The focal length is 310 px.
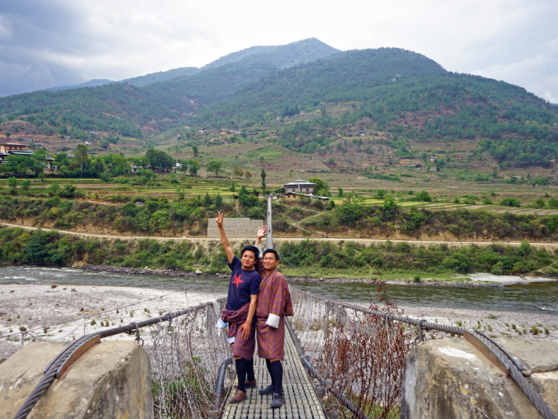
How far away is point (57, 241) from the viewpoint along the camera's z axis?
23.9m

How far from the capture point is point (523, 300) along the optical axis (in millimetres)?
15341

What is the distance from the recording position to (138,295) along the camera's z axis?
1584cm

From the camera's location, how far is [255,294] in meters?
2.54

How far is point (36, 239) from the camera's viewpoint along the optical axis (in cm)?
2335

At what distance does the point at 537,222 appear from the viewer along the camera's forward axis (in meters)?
23.6

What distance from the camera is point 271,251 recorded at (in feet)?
8.96

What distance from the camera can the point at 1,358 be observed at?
29.8ft

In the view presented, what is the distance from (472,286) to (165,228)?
2241 centimetres

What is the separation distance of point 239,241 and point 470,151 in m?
67.2

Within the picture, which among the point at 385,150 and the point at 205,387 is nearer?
the point at 205,387

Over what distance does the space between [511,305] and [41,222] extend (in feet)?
111

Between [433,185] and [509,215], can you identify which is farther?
[433,185]

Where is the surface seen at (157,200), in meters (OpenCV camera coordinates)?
(-11.11, -0.84, 28.03)

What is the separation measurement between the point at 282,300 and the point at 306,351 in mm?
2310

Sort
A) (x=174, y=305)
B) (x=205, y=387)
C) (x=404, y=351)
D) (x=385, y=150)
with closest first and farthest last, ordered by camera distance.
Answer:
(x=404, y=351) → (x=205, y=387) → (x=174, y=305) → (x=385, y=150)

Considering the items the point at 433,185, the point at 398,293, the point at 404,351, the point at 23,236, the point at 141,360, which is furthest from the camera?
the point at 433,185

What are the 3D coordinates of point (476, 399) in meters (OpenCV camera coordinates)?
(0.72, 0.69, 1.11)

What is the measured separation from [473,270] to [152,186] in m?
31.2

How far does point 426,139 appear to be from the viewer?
7915 centimetres

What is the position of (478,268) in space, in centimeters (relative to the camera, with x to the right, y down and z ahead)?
(1348, 399, 2060)

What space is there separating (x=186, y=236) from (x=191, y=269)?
468cm

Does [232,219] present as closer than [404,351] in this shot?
No
